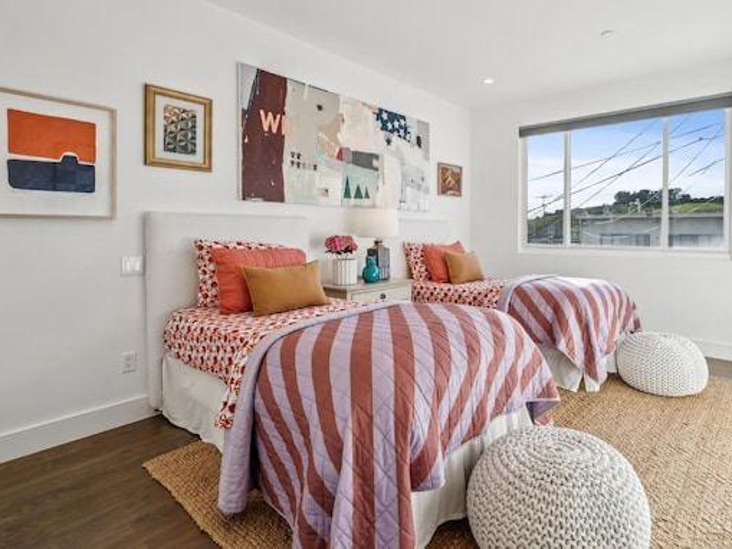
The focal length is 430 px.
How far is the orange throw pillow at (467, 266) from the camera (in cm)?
393.6
